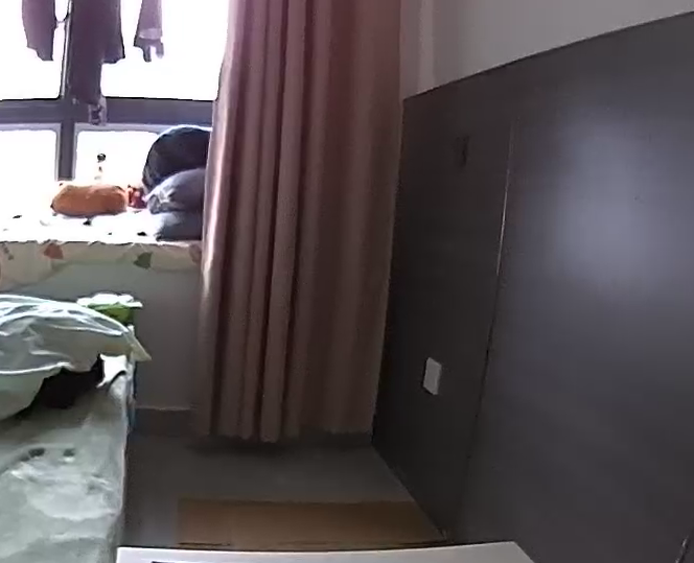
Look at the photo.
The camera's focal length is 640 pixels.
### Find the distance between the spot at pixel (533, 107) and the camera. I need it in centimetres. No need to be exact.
It's about 138 centimetres away.

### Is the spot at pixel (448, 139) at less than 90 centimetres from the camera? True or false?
false

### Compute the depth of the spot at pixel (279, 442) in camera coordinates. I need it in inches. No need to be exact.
Close to 83 inches.

